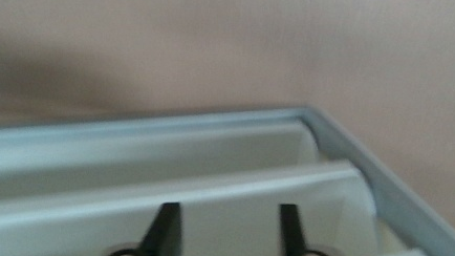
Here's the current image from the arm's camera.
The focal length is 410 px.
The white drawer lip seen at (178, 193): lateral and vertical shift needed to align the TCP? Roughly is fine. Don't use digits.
twenty-nine millimetres to the left / five millimetres up
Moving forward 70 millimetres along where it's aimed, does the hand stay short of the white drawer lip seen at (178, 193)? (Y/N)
N
